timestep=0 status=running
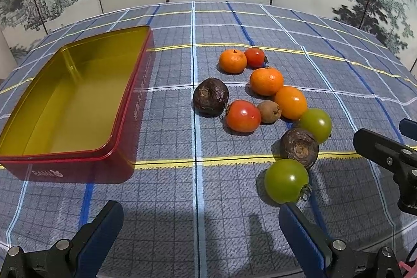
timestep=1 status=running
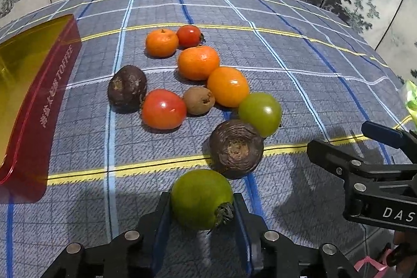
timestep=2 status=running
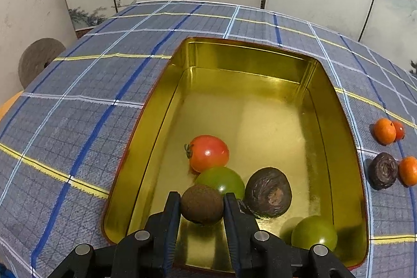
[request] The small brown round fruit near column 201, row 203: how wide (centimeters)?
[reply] 2.5
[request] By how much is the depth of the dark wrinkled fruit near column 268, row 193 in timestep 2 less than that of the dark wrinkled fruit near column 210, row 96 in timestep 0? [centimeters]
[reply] 6.5
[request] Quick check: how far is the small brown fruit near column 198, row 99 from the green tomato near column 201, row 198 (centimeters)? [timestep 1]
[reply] 8.3
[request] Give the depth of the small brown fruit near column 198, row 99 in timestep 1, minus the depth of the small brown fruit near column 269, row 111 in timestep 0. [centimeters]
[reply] -3.5
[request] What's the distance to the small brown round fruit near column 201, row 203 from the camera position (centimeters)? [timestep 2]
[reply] 10.5
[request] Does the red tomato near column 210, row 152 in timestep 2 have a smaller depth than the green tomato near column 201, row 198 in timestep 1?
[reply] No.
